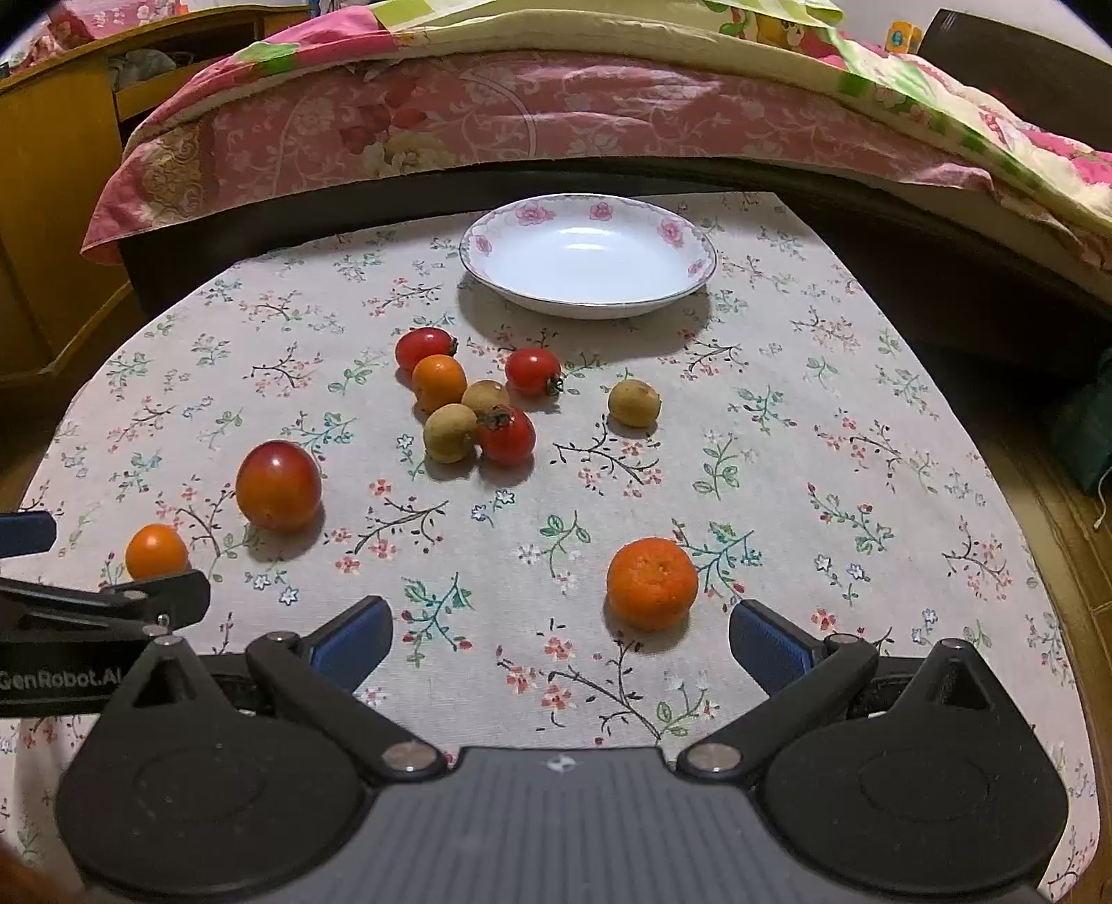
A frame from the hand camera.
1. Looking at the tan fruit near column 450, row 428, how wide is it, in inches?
1.0
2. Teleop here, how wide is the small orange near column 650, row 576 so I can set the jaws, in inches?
1.4
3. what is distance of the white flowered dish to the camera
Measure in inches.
14.8
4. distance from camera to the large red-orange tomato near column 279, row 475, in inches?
8.1
